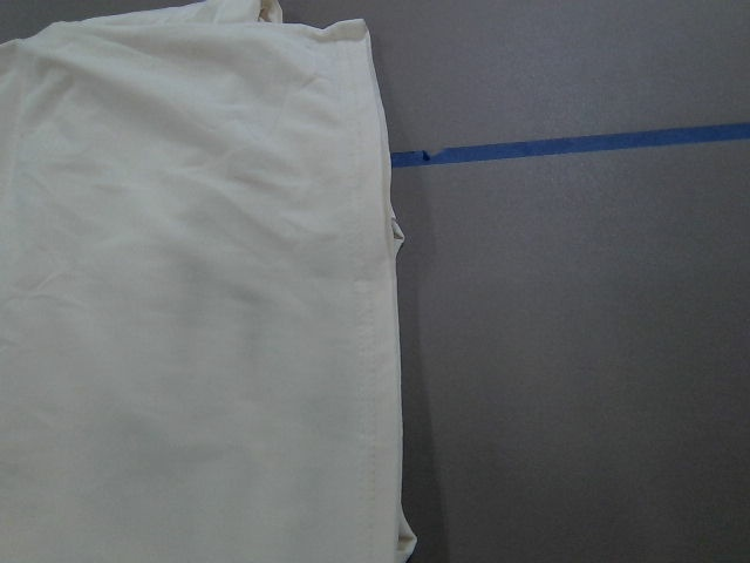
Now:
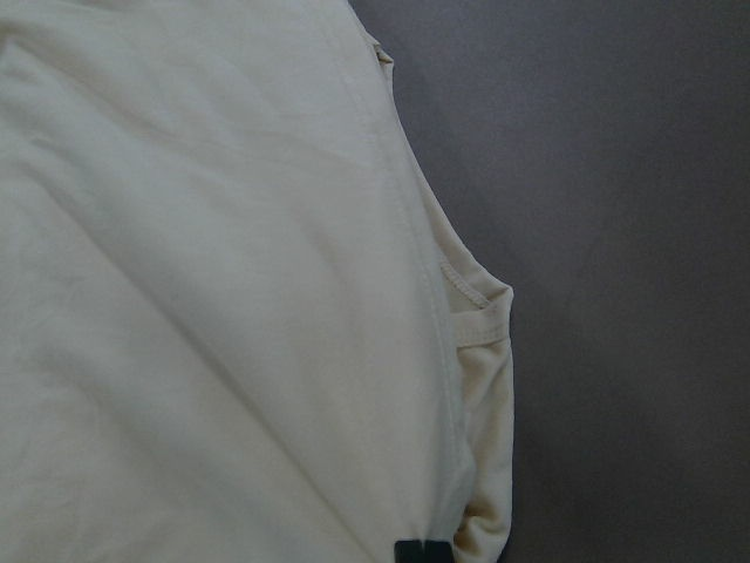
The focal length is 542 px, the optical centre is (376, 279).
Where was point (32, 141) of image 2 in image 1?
[43, 236]
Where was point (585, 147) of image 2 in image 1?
[585, 446]
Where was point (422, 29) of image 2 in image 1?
[458, 246]
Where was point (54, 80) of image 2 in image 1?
[85, 177]
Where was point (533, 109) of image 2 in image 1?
[544, 380]
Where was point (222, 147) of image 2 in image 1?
[217, 314]
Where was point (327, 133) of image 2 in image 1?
[324, 337]
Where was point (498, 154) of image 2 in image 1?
[492, 419]
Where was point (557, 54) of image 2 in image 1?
[588, 325]
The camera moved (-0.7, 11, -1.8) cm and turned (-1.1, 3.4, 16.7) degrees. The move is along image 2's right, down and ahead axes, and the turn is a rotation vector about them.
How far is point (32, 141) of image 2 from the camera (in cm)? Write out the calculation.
Same point in image 1: (43, 236)
Lens distortion: small
Corrected for the turn = (43, 236) rotated by (1.1, -3.4, -16.7) degrees = (-2, 330)
Parallax in y = 330 − 141 = 189 px
Pixels from centre = 330 − 279 = 51 px
Depth = (focal length × move down − pixels from centre × move ahead) / parallax = (542 × 11 − 51 × (-1.8)) / 189 = (5962 − (-91.8)) / 189 = 6053.8 / 189 = 32.0 cm
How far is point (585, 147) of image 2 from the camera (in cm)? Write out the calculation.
Same point in image 1: (585, 446)
Lens distortion: small
Corrected for the turn = (585, 446) rotated by (1.1, -3.4, -16.7) degrees = (585, 371)
Parallax in y = 371 − 147 = 224 px
Pixels from centre = 371 − 279 = 92 px
Depth = (focal length × move down − pixels from centre × move ahead) / parallax = (542 × 11 − 92 × (-1.8)) / 224 = (5962 − (-165.6)) / 224 = 6127.6 / 224 = 27.4 cm
